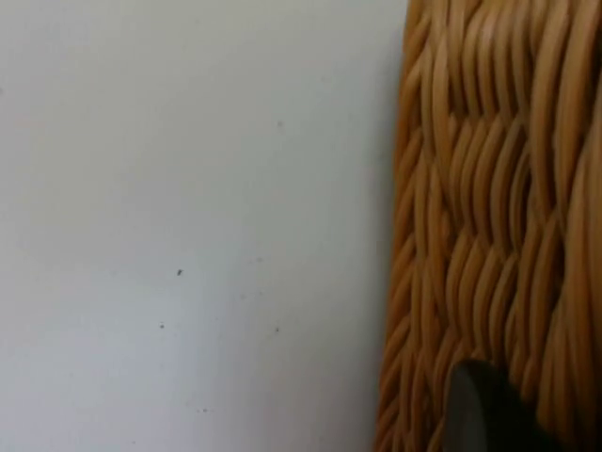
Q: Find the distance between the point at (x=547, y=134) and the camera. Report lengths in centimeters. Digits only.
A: 10.1
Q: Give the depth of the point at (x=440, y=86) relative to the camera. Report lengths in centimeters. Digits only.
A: 12.8
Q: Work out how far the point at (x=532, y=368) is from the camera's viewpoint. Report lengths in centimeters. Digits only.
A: 10.7
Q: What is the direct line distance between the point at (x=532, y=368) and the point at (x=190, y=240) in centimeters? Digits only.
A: 8.2
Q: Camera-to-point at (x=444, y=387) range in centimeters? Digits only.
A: 13.8
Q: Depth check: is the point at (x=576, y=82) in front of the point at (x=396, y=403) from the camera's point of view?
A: yes
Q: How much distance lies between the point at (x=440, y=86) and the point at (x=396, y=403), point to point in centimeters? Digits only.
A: 8.4
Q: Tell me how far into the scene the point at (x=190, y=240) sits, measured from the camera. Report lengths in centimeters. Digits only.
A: 14.3
